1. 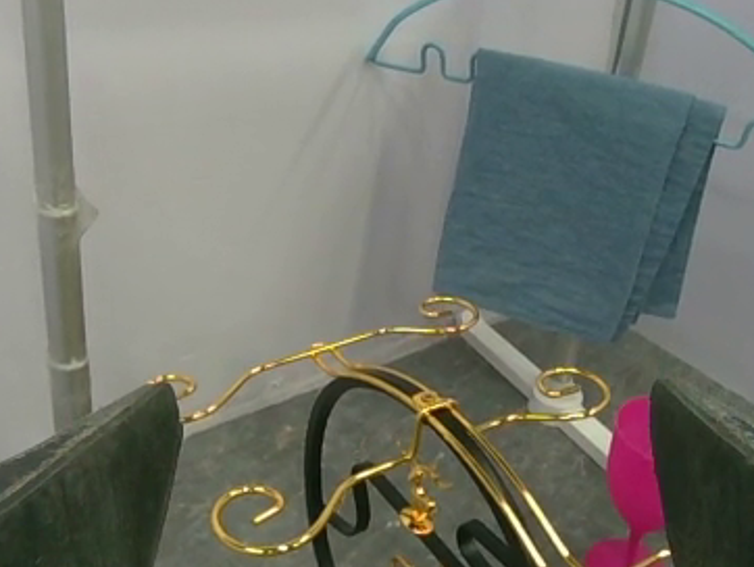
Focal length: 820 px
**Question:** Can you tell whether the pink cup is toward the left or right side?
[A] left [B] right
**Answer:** B

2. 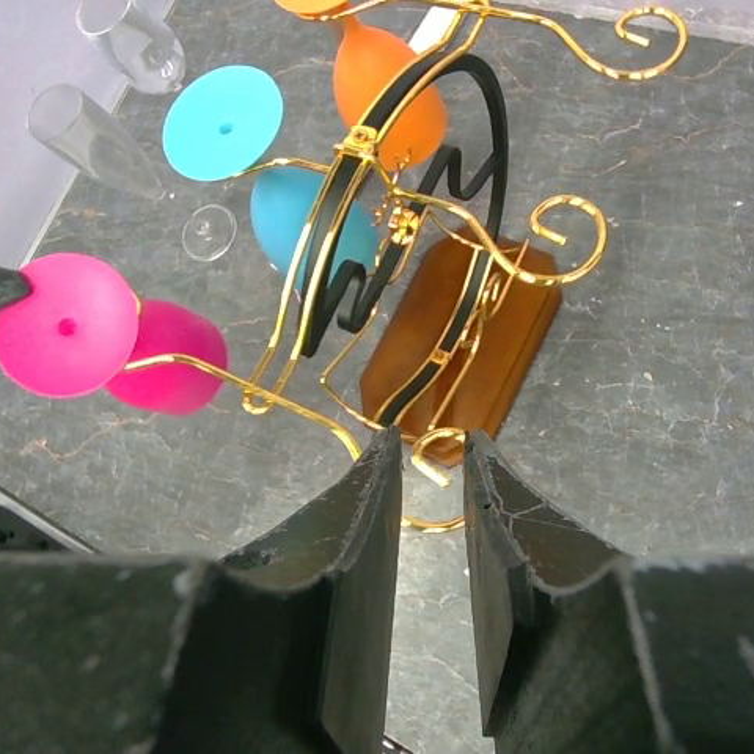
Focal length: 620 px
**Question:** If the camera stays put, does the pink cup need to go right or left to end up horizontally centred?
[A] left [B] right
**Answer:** B

